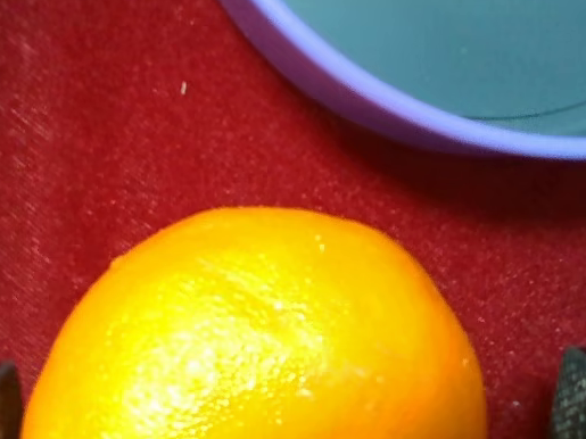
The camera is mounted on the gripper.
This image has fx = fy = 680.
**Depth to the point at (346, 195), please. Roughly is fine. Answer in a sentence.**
The point at (346, 195) sits 15 cm from the camera.

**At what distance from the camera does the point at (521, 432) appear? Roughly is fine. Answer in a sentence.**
The camera is separated from the point at (521, 432) by 16 cm.

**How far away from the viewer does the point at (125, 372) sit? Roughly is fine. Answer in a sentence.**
The point at (125, 372) is at a depth of 9 cm.

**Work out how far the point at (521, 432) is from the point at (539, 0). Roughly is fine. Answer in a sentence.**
As the crow flies, the point at (521, 432) to the point at (539, 0) is 10 cm.

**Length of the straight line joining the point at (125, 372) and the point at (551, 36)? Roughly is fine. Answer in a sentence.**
The distance of the point at (125, 372) from the point at (551, 36) is about 12 cm.

